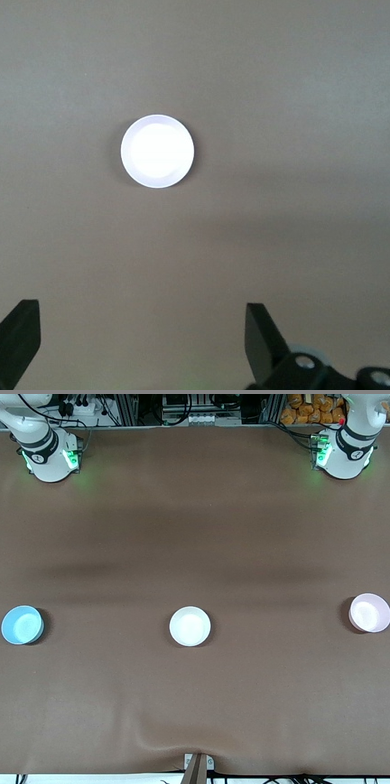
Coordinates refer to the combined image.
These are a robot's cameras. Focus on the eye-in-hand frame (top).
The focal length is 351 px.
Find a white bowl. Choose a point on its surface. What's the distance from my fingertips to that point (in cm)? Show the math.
Where the fingertips would meet: pixel (143, 323), depth ≈ 16.4 cm
White bowl: pixel (157, 151), depth ≈ 60.0 cm
Forward = object depth - fingertip depth = 60.0 - 16.4 = 43.6 cm
Right of the fingertips ≈ -0.3 cm
Down from the fingertips ≈ -12.8 cm
Distance = √(forward² + right² + down²) = √(43.6² + (-0.3)² + (-12.8)²) = 45.4 cm
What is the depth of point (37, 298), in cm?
65.2
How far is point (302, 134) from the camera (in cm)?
60.6
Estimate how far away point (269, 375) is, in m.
0.106
